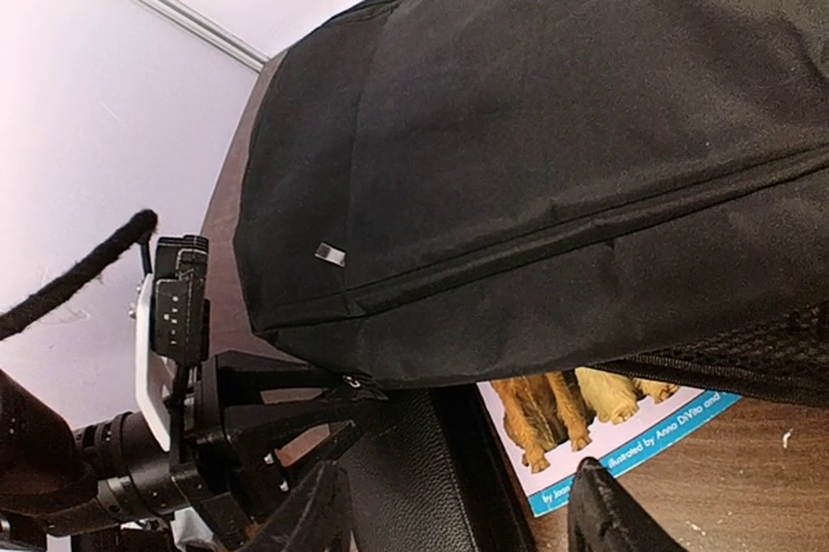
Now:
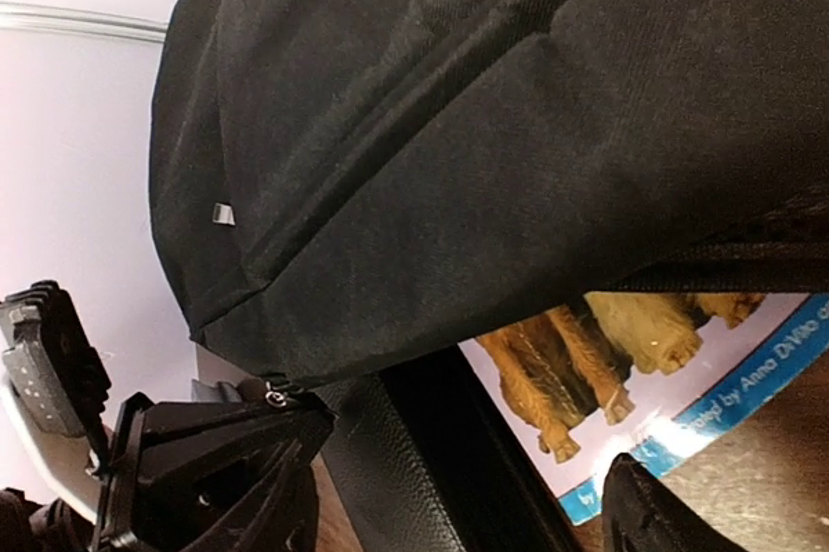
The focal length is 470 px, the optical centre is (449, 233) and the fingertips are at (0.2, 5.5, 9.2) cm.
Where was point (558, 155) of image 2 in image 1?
[601, 301]
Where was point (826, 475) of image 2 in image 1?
[697, 498]
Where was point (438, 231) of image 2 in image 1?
[529, 317]
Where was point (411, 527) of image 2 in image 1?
[422, 503]
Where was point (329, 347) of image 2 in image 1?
[424, 365]
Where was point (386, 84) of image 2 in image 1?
[512, 231]
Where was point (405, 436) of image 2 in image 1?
[439, 437]
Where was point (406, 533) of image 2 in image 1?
[416, 507]
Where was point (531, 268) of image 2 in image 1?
[575, 346]
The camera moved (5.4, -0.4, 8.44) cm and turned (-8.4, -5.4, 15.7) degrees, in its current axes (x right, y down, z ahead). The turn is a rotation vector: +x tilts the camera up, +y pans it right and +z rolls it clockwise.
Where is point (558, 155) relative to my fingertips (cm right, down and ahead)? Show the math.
Same point in image 1: (601, 301)
Lens distortion: too large to triangulate
Estimated depth ≈ 7.3 cm
Right of the camera = (x - centre x) · depth / focal length = (558 - 449) · 7.3 / 470 = 1.7 cm
Down from the camera = (y - centre y) · depth / focal length = (155 - 233) · 7.3 / 470 = -1.2 cm
Offset = (right, down, depth) - fingertips = (1.7, -1.2, 7.3) - (0.2, 5.5, 9.2) = (1.5, -6.7, -1.9) cm
If I closed now, would that point be between the fingertips? no
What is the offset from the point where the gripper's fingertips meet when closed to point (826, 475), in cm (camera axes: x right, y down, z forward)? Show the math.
Same point in image 1: (697, 498)
Lens distortion: too large to triangulate
Estimated depth ≈ 8.0 cm
Right of the camera ≈ 9.5 cm
Down from the camera ≈ 6.1 cm
Offset = (right, down, depth) - fingertips = (9.5, 6.1, 8.0) - (0.2, 5.5, 9.2) = (9.3, 0.6, -1.2) cm
If I closed now, would that point be between the fingertips? no
